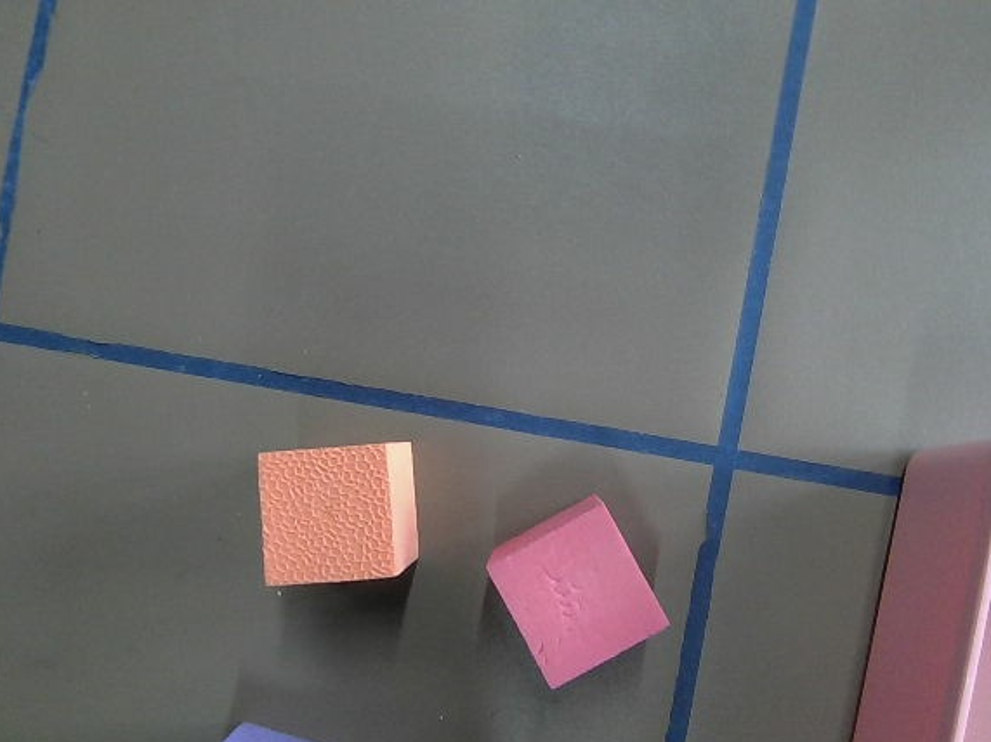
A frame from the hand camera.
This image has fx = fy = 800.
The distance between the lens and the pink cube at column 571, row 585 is 353 millimetres.
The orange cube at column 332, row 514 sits 358 millimetres from the camera.
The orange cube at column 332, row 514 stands 61 millimetres high.
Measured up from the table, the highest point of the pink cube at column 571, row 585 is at 59 millimetres.
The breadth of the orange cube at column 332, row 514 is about 71 millimetres.
